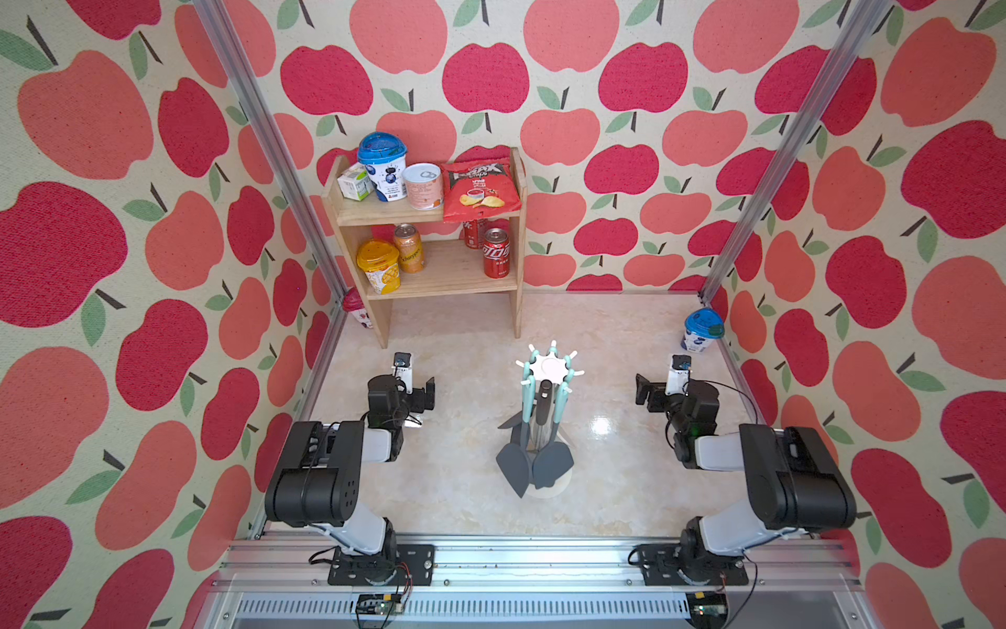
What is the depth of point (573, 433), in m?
0.948
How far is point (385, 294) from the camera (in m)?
0.939
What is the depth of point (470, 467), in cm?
88.5
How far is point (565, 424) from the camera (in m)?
0.954
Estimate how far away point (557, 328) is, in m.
1.143
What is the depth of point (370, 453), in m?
0.619
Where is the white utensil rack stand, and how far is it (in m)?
(546, 385), 0.546 m
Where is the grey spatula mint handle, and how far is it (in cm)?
(557, 460), 77.4 cm
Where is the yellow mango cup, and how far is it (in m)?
(382, 273), 0.880 m
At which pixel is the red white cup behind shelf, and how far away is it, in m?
(352, 303), 1.070 m
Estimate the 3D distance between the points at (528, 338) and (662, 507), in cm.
53.4
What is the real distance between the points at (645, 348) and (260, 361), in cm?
98.6
